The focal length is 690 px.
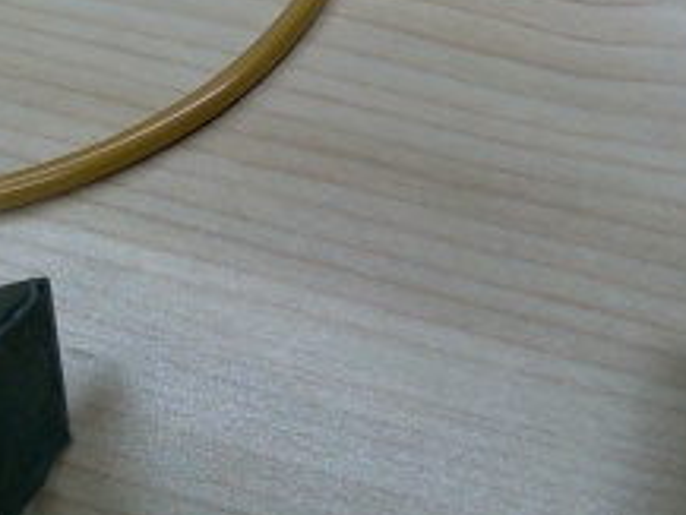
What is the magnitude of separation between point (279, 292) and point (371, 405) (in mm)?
27

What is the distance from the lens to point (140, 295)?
0.13 meters

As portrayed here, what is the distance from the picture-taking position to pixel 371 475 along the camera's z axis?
0.11 metres

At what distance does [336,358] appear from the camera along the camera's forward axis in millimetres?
123

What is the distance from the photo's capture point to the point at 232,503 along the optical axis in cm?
11.2

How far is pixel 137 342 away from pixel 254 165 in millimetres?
43

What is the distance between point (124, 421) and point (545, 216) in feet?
0.29

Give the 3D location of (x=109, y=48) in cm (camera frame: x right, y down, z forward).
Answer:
(-5.3, -4.8, 15.5)

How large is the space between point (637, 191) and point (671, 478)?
2.25 inches

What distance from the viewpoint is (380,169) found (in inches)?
5.60

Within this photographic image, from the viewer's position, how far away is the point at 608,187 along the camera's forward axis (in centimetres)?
14.1

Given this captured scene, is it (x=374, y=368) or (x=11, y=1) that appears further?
(x=11, y=1)

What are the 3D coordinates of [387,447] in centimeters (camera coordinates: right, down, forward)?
(0.7, 3.2, 11.6)

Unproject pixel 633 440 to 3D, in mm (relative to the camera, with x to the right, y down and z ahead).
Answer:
(50, 31, 117)

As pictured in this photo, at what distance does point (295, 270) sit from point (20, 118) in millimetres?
70

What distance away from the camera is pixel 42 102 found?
0.15 metres

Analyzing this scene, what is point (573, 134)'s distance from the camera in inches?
5.78

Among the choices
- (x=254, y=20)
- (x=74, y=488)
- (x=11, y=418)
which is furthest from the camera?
(x=254, y=20)

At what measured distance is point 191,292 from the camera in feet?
0.42

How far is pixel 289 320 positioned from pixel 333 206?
0.03 m

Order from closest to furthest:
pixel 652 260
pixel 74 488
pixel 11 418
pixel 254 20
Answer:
1. pixel 11 418
2. pixel 74 488
3. pixel 652 260
4. pixel 254 20

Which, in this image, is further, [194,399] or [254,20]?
[254,20]
